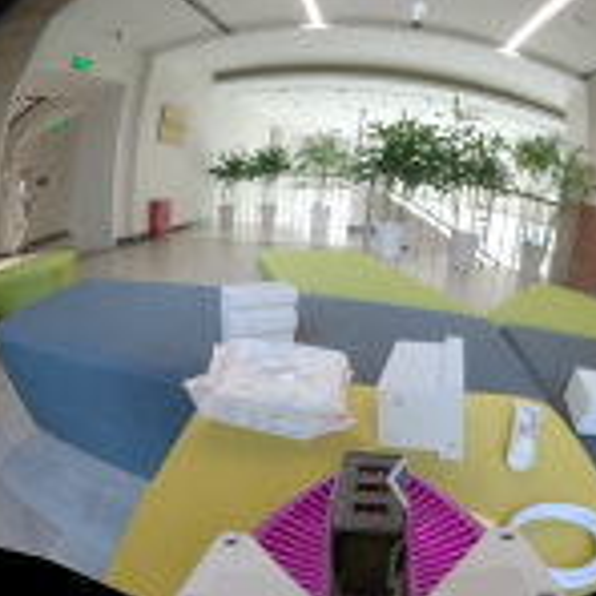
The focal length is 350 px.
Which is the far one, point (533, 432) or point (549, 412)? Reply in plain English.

That's point (549, 412).

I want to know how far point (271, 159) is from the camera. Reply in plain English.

570.4 cm or so.

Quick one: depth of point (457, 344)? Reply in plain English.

Roughly 33.2 cm.

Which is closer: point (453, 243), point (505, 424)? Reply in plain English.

Point (505, 424) is the nearer one.

